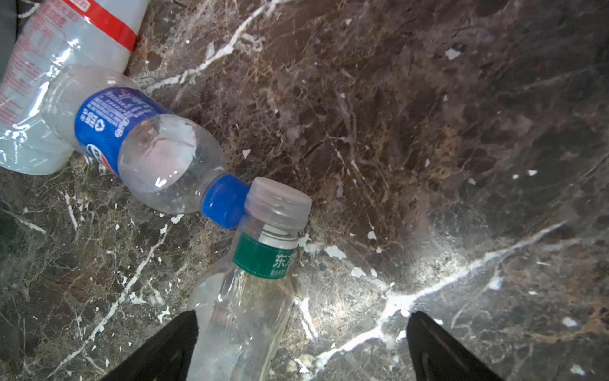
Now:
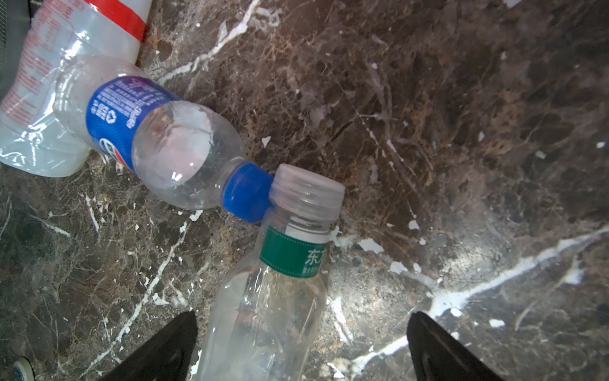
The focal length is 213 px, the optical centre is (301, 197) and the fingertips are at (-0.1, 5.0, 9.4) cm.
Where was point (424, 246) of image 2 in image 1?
[380, 254]
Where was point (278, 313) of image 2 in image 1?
[251, 312]
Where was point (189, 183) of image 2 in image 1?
[172, 187]
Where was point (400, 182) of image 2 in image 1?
[362, 197]
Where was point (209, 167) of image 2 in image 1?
[191, 174]
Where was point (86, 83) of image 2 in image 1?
[76, 90]
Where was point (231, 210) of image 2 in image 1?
[209, 216]
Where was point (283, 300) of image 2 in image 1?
[256, 300]
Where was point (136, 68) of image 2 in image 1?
[125, 77]
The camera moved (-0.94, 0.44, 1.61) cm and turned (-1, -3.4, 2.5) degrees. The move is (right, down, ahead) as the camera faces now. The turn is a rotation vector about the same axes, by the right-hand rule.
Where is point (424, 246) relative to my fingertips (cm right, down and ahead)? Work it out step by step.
Match in image 1: (380, 254)
Lens distortion: small
Corrected for the turn = (380, 254) rotated by (1, 3.4, -2.5) degrees = (397, 248)
Disparity in x = 397 - 424 = -27 px
Pixels from centre = 397 - 301 = 96 px
Depth = (focal length * move right - pixels from centre * move ahead) / disparity = (213 * (-0.94) - 96 * 1.61) / (-27) = (-200.22 - 154.56) / (-27) = -354.78 / (-27) = 13.1 cm
Right of the camera ≈ 7.6 cm
Down from the camera ≈ 2.8 cm
From the fingertips = (right, down, depth) - fingertips = (7.6, 2.8, 13.1) - (-0.1, 5.0, 9.4) = (7.7, -2.2, 3.7) cm
Between the fingers? no
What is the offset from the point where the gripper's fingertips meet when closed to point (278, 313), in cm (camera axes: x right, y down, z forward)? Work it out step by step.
Match in image 1: (251, 312)
Lens distortion: small
Corrected for the turn = (251, 312) rotated by (1, 3.4, -2.5) degrees = (269, 308)
Disparity in x = 269 - 278 = -9 px, too small to triangulate
Depth ≈ 10.6 cm
Right of the camera ≈ -1.1 cm
Down from the camera ≈ 5.4 cm
From the fingertips = (right, down, depth) - fingertips = (-1.1, 5.4, 10.6) - (-0.1, 5.0, 9.4) = (-1.0, 0.4, 1.2) cm
Between the fingers? maybe
